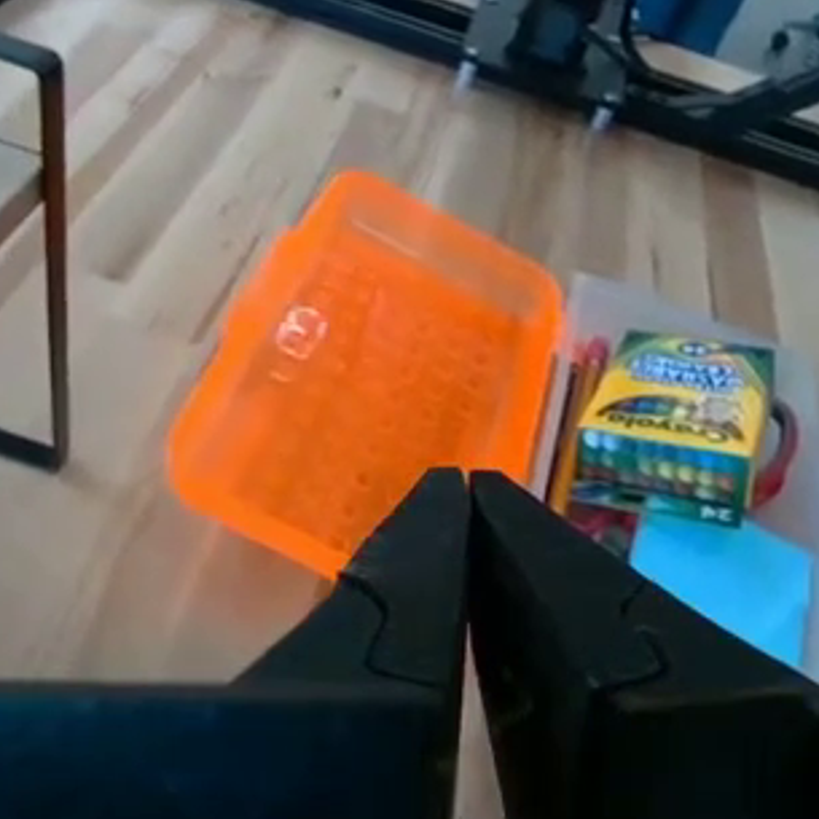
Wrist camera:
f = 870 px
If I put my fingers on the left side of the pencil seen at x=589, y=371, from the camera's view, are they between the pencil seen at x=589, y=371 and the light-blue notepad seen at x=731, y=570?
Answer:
no
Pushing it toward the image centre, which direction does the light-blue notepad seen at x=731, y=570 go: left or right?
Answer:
left
